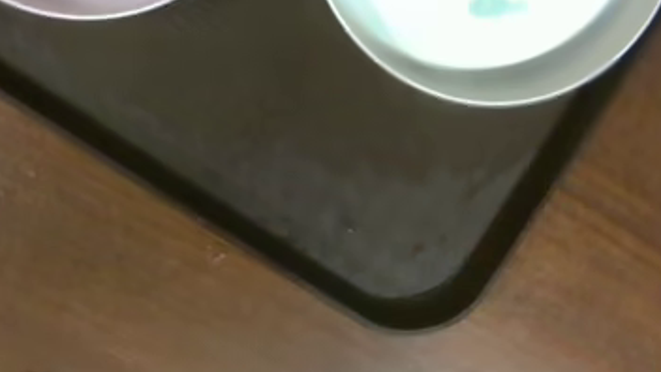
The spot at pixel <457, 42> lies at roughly 13 inches from the camera.
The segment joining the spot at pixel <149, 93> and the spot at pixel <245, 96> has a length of 2 inches.
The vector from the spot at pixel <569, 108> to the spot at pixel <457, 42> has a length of 3 inches.
